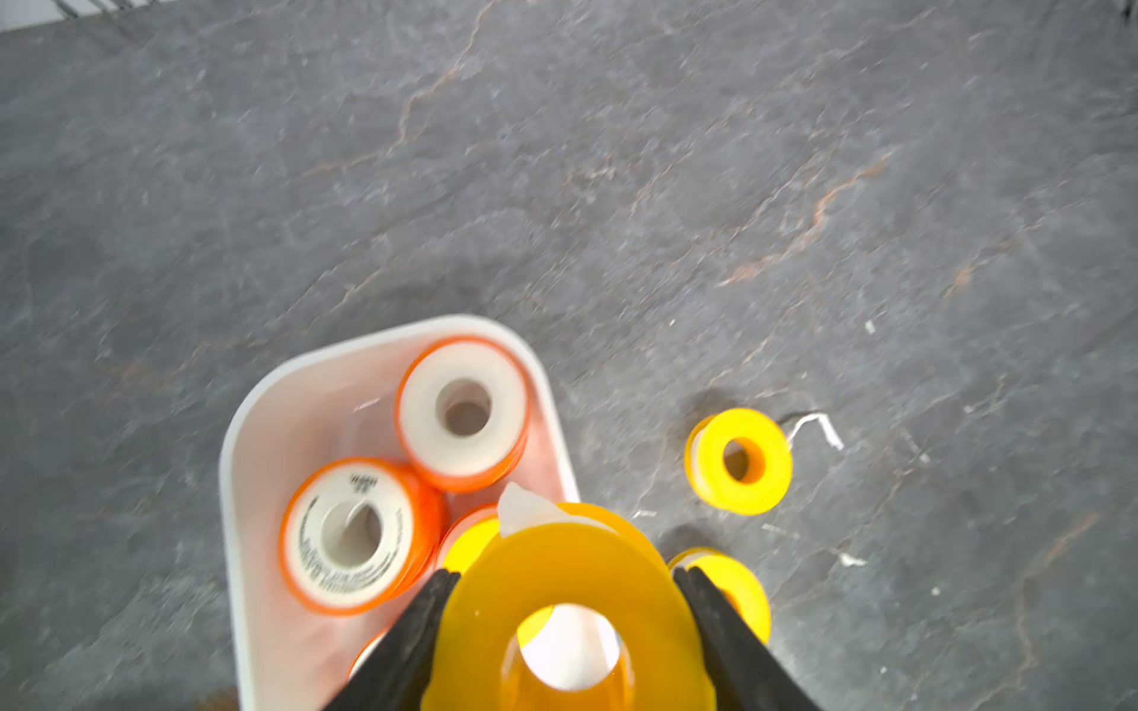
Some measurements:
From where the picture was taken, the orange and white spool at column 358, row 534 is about 0.206 m away.
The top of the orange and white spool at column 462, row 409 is 0.055 m above the work surface.
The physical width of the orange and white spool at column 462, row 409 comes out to 0.071 m.
